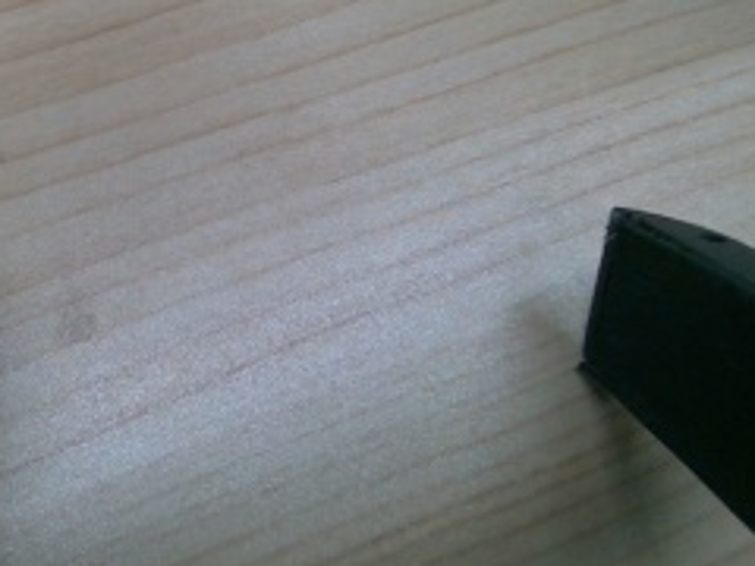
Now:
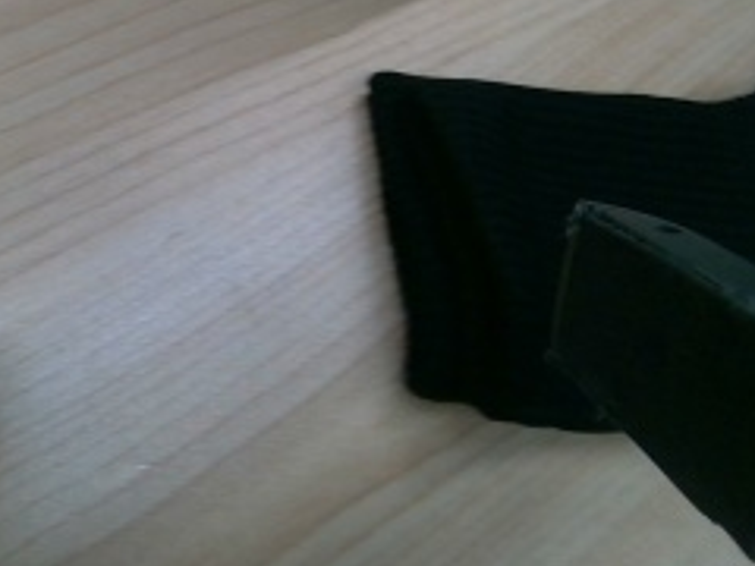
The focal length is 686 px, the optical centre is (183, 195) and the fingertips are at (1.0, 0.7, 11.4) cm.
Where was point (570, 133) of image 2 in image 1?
out of view
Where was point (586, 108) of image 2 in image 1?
out of view
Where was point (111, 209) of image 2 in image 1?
[564, 212]
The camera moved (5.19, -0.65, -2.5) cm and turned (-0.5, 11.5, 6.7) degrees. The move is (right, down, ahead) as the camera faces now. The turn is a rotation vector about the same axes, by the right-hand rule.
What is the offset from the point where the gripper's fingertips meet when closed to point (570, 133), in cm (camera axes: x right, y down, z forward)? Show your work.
In image 1: out of view, so can't triangulate
Estimated depth ≈ 15.4 cm
Right of the camera = (x - centre x) · depth / focal length = (570 - 183) · 15.4 / 686 = 8.7 cm
Down from the camera = (y - centre y) · depth / focal length = (133 - 195) · 15.4 / 686 = -1.4 cm
From the fingertips = (right, down, depth) - fingertips = (8.7, -1.4, 15.4) - (1.0, 0.7, 11.4) = (7.7, -2.1, 4.0) cm
Is that point where the fingertips would close? no
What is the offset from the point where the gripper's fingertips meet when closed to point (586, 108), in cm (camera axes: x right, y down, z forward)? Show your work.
In image 1: out of view, so can't triangulate
Estimated depth ≈ 15.8 cm
Right of the camera = (x - centre x) · depth / focal length = (586 - 183) · 15.8 / 686 = 9.3 cm
Down from the camera = (y - centre y) · depth / focal length = (108 - 195) · 15.8 / 686 = -2.0 cm
From the fingertips = (right, down, depth) - fingertips = (9.3, -2.0, 15.8) - (1.0, 0.7, 11.4) = (8.3, -2.7, 4.4) cm
Is that point where the fingertips would close? no
